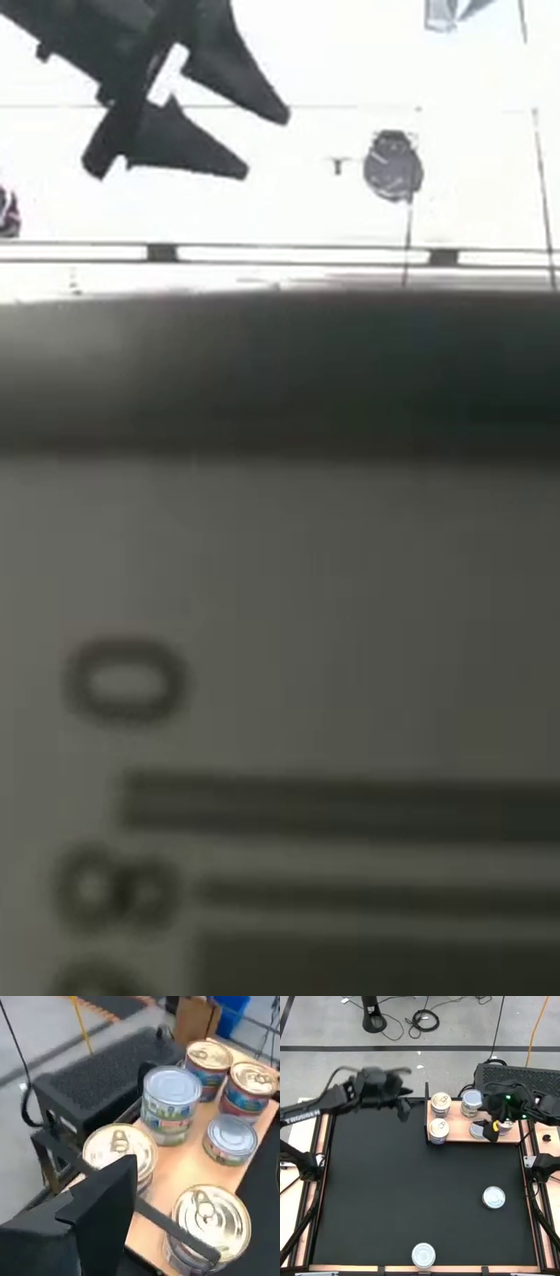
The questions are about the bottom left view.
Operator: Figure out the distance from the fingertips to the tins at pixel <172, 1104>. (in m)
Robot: 0.278
